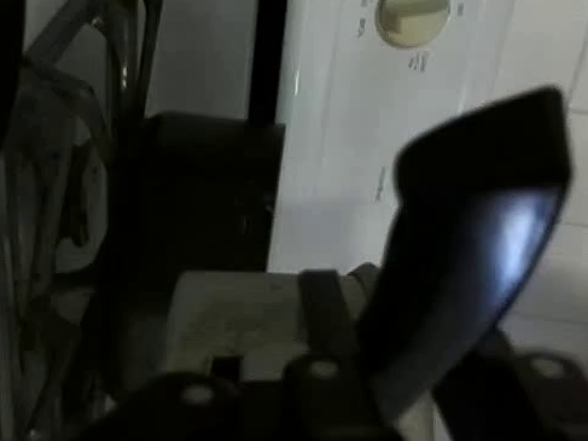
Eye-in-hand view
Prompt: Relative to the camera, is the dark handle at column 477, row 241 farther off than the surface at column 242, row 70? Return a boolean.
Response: False

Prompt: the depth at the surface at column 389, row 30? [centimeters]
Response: Approximately 62.2cm.

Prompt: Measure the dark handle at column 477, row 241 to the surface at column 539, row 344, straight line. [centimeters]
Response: Approximately 81.6cm.

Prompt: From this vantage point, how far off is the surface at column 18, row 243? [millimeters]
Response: Approximately 360mm.

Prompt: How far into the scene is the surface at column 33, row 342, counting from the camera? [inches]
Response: Approximately 14.2in.

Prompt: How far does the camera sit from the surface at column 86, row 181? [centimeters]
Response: Approximately 46.0cm.

